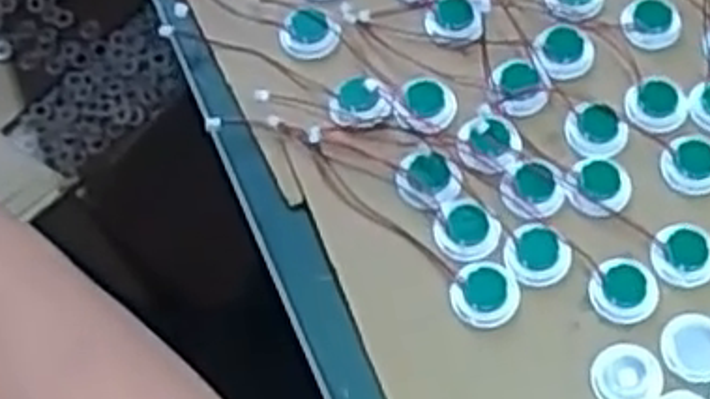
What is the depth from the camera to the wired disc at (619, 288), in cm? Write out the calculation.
Edge pixels: (587, 292), (659, 292)
Real size across the view ≈ 2.4 cm
Size in the image = 659 - 587 = 72 px
Focal length ≈ 1170 px
Distance = focal length · real size / size in the image = 1170 · 2.4 / 72 = 39.0 cm
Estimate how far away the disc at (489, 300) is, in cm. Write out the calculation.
Edge pixels: (448, 295), (521, 295)
Real size across the view ≈ 2.5 cm
Size in the image = 521 - 448 = 73 px
Distance = focal length · real size / size in the image = 1170 · 2.5 / 73 = 40.1 cm
